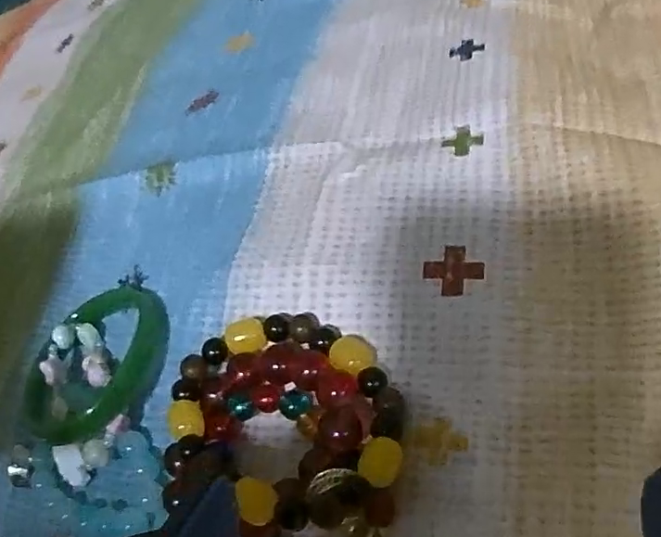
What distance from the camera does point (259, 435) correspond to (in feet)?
0.59

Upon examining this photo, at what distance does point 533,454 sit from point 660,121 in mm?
143

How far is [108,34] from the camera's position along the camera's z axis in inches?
15.55

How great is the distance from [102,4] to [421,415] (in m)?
0.46

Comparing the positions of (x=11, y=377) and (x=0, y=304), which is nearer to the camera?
(x=11, y=377)

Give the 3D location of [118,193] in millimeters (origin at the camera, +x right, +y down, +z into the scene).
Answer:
(-109, -39, 277)

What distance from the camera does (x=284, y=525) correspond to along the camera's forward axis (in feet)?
0.46

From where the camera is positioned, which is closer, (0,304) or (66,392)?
(66,392)

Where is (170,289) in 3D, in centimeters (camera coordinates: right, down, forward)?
(-6.6, 0.8, 22.8)

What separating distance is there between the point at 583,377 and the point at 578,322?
0.061ft

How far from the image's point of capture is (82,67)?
1.246ft

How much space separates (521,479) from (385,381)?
51 millimetres

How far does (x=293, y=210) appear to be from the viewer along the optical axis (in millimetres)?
225

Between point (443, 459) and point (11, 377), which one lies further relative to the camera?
point (11, 377)

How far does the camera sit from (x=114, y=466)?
0.19m

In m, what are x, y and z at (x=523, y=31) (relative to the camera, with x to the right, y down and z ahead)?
(0.087, -0.117, 0.248)

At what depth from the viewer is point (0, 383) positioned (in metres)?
0.24

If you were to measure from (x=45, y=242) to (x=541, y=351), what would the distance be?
250mm

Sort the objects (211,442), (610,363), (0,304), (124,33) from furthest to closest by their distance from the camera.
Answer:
(124,33)
(0,304)
(211,442)
(610,363)

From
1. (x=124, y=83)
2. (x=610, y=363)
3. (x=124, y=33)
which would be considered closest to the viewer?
(x=610, y=363)

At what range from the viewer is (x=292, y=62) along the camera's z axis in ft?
0.94

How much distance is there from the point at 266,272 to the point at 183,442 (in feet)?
0.23

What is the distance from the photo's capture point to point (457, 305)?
0.18 metres
